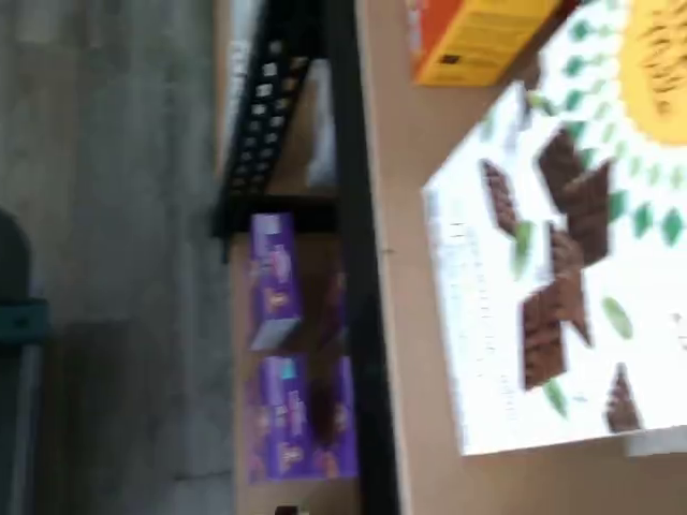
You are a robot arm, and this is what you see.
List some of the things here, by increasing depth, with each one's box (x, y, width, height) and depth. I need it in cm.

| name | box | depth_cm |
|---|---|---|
| white chocolate box | [423, 0, 264, 455] | 21.9 |
| orange yellow box | [407, 0, 153, 86] | 34.5 |
| purple box | [248, 356, 64, 127] | 73.6 |
| purple box | [250, 214, 53, 136] | 78.4 |
| purple box | [312, 357, 45, 122] | 80.9 |

